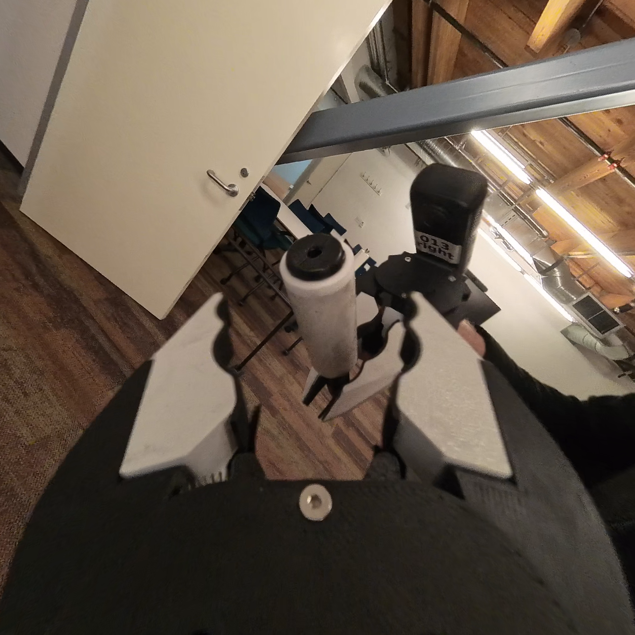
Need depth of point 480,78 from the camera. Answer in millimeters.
Point 480,78 is at a depth of 1013mm.
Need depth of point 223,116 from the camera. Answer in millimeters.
Point 223,116 is at a depth of 1151mm.
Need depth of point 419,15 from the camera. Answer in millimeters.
Point 419,15 is at a depth of 2967mm.
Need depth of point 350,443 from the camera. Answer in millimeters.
Point 350,443 is at a depth of 2084mm.
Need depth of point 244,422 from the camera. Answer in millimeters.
Point 244,422 is at a depth of 77mm.
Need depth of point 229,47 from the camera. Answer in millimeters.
Point 229,47 is at a depth of 1058mm.
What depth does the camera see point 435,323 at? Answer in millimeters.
The depth of point 435,323 is 104mm.
